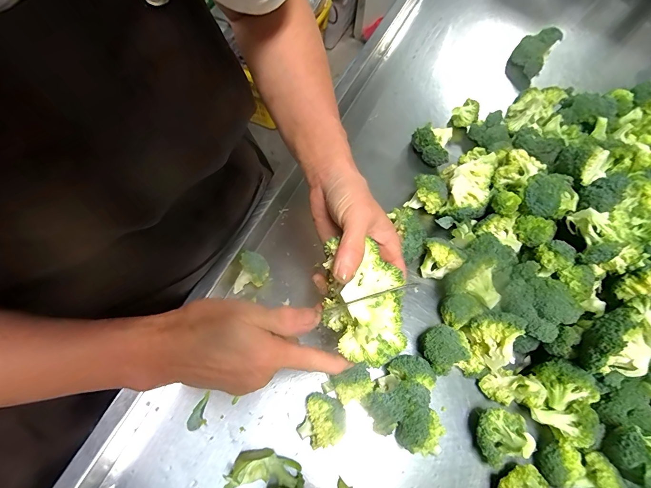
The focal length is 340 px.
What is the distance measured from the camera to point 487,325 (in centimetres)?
37.1

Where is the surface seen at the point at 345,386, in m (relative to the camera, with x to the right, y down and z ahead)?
(0.021, 0.152, 0.356)

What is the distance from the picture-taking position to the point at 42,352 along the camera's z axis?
0.227 metres

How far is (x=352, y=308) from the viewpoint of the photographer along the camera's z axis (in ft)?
0.848

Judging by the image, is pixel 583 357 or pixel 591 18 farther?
pixel 591 18

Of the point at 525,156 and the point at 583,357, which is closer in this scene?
the point at 583,357

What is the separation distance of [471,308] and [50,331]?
399 millimetres

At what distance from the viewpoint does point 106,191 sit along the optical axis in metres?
0.205

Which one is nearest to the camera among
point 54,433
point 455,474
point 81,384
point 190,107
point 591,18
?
point 190,107

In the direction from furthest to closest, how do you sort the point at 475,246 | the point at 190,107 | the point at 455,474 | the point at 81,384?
the point at 475,246 > the point at 455,474 > the point at 81,384 > the point at 190,107

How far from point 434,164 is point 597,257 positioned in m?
0.245

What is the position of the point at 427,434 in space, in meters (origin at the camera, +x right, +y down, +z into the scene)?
(0.105, 0.197, 0.341)

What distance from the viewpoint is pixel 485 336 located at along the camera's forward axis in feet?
1.221

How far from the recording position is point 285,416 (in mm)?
374

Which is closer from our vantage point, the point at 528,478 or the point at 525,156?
the point at 528,478

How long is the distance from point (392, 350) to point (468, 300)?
0.593 feet

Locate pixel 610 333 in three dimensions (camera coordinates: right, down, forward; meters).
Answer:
(0.280, 0.089, 0.332)

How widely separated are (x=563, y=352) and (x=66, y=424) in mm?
531

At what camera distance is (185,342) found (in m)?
0.241

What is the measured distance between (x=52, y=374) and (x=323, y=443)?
0.242 m

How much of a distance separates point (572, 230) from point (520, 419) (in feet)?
0.742

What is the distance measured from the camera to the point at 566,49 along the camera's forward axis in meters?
0.808

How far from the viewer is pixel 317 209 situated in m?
0.320
